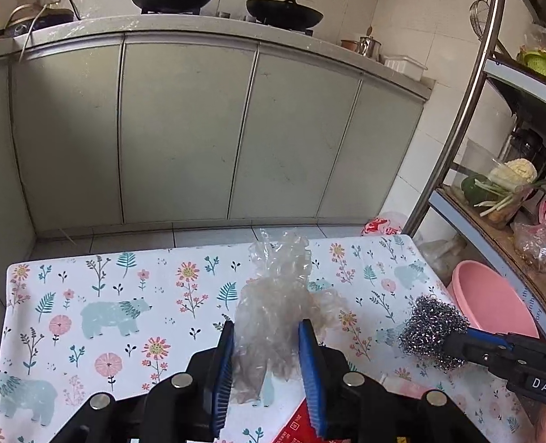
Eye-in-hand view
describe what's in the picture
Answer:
Black robot grippers are over a floral and bear print cloth in a kitchen, one pair at a clear plastic bag and another at a shiny wiry scrubber, with a pink basin and a metal shelf on the right.
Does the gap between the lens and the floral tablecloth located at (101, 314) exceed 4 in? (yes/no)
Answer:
Yes.
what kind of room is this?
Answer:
a kitchen
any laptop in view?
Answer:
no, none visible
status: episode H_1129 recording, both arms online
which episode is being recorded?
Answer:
H_1129
